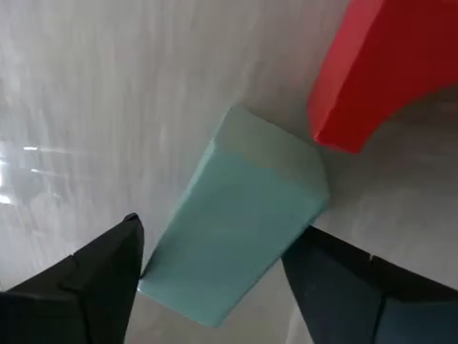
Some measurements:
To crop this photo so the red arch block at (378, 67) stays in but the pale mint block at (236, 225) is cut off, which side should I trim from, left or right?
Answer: left
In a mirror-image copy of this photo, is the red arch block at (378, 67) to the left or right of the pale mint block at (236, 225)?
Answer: left
